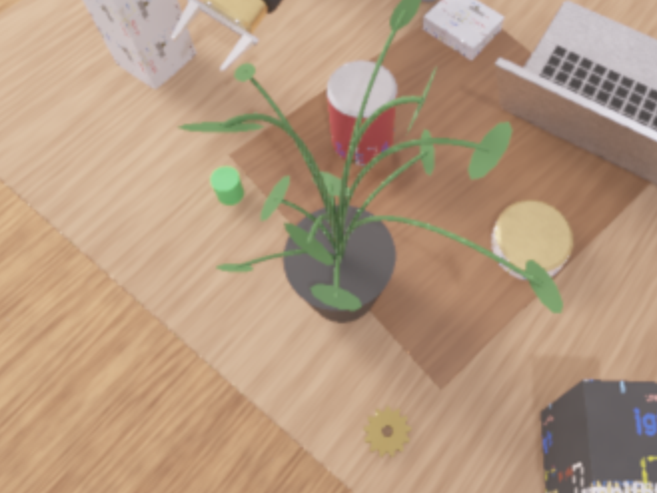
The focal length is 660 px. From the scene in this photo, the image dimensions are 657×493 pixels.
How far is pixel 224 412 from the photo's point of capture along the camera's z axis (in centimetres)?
132.4

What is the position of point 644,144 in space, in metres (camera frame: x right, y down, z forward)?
(0.306, -0.097, 0.603)

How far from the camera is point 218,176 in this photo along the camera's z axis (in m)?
0.744

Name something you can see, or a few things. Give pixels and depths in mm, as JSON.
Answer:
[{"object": "box", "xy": [462, 22], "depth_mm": 821}, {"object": "laptop", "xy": [652, 98], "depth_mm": 777}, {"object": "gear", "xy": [386, 442], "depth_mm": 658}]

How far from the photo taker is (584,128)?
2.198ft

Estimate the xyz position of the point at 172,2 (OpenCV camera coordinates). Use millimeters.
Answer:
(-178, -280, 762)

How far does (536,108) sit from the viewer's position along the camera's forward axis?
698 millimetres

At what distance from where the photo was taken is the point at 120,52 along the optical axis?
31.86 inches

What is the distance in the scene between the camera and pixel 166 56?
814mm

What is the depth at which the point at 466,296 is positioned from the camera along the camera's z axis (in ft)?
2.330

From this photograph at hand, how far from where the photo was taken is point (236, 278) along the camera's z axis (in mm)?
738

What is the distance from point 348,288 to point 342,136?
19.2cm
